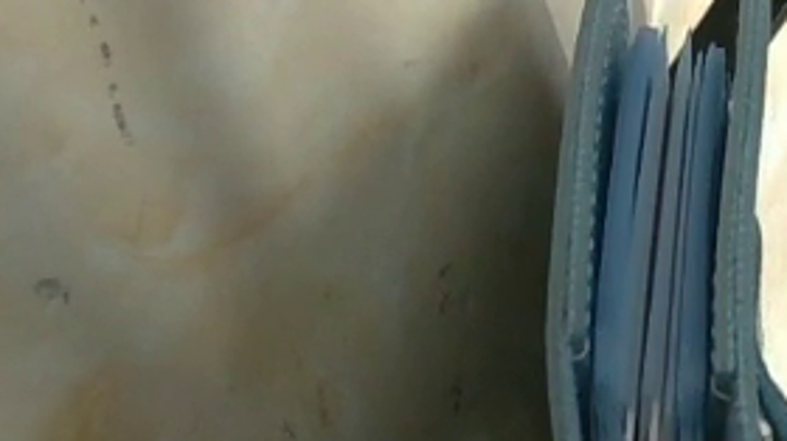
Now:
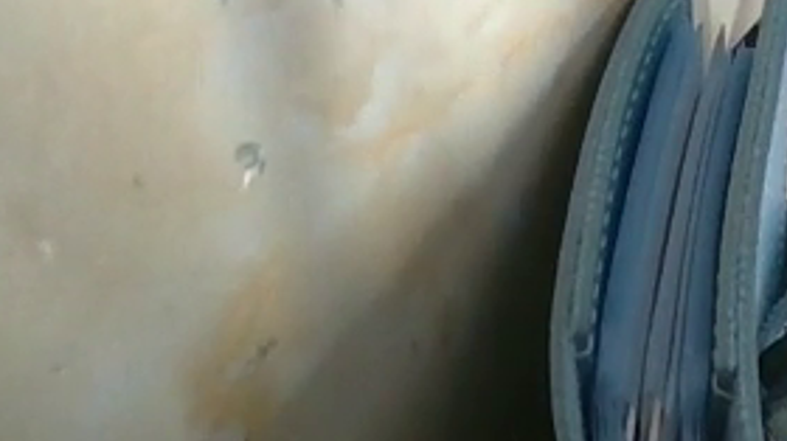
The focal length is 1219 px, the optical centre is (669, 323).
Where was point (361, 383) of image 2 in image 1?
out of view
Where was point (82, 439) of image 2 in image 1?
out of view
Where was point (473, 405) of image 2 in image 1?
out of view
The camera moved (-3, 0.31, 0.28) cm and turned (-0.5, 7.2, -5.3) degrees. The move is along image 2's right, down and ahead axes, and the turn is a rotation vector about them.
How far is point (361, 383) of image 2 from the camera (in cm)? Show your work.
In image 1: out of view, so can't triangulate
Depth ≈ 10.5 cm
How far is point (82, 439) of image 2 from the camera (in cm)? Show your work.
In image 1: out of view, so can't triangulate
Depth ≈ 7.7 cm
